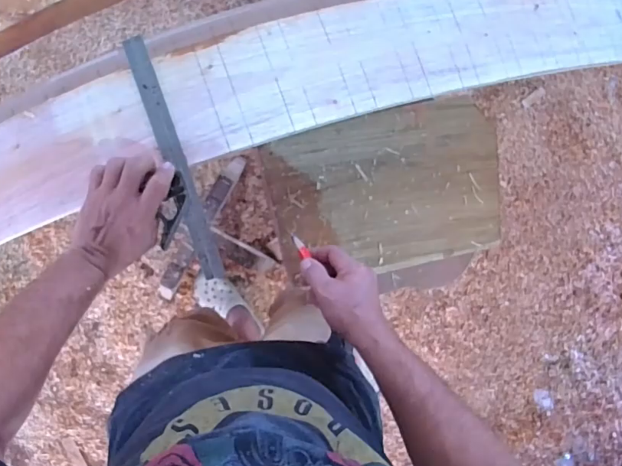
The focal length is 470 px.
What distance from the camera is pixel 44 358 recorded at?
1.187ft

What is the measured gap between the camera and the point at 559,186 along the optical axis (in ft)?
4.821

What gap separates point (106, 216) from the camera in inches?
18.10

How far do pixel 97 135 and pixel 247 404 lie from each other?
34.7 cm

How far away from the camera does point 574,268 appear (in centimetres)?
144.3

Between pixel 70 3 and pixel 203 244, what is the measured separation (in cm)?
34.3

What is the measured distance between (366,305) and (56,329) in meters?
0.333

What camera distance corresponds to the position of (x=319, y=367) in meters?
0.578

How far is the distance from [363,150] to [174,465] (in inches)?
23.13

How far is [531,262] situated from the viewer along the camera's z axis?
1.444 m

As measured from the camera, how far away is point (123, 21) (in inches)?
48.17

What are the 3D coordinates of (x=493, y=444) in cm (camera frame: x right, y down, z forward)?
(18.7, 19.4, 40.2)

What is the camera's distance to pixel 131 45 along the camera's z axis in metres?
0.491

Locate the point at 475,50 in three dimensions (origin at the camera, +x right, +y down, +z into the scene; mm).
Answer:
(225, -243, 569)

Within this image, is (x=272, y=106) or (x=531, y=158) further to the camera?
(x=531, y=158)

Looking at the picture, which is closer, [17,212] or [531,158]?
[17,212]

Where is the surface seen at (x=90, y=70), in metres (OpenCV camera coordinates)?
(-0.269, -0.218, 0.533)

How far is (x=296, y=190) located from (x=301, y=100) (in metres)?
0.229

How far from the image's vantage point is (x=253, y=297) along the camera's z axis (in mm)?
1389

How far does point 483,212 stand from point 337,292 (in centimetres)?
40.4
